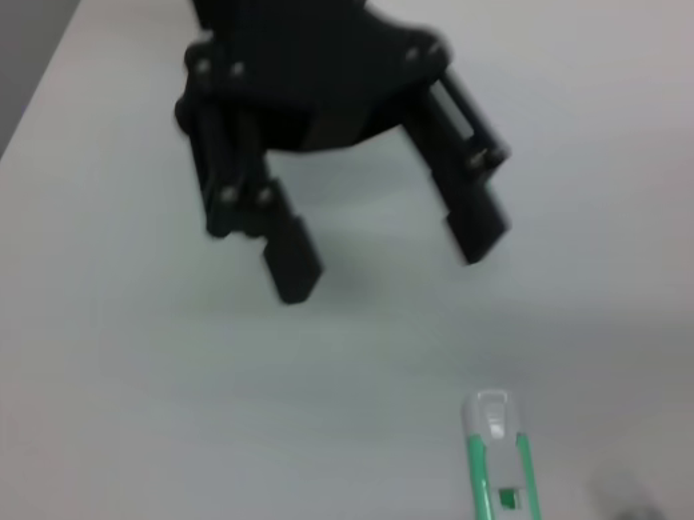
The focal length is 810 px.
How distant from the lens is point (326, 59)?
0.220 metres

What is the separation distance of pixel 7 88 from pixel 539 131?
59.7 cm

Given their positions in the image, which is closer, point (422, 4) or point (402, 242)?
point (402, 242)

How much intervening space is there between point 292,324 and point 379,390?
0.150 ft

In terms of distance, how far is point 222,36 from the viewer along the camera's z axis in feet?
0.715

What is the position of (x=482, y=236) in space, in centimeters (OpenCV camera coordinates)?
(4.4, -0.8, 26.6)

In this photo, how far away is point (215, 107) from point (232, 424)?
124 mm

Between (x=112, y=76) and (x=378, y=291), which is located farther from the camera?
(x=112, y=76)

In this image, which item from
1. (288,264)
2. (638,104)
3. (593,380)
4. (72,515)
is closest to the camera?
(288,264)

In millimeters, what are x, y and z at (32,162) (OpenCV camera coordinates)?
(-150, -47, 387)

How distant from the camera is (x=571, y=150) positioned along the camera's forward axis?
396 millimetres

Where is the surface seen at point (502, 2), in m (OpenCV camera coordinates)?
(0.092, -0.154, 0.490)

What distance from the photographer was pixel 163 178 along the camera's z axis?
0.381 meters

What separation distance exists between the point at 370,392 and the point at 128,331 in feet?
0.325

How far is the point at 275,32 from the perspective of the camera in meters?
0.217

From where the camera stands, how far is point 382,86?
22.5 cm

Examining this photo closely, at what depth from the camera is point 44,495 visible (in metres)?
0.270

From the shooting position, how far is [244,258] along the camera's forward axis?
345mm

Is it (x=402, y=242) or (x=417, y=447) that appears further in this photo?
(x=402, y=242)

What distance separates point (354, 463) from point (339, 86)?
13.2 cm

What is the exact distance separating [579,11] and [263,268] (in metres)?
0.267

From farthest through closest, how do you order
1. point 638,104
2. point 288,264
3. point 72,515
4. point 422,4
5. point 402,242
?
point 422,4 → point 638,104 → point 402,242 → point 72,515 → point 288,264

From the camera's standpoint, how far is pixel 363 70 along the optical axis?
0.732 feet
